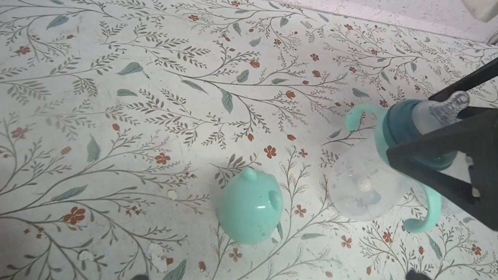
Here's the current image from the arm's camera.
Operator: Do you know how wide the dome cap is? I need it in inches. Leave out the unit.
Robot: 2.4
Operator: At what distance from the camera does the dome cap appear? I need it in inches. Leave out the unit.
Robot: 9.6
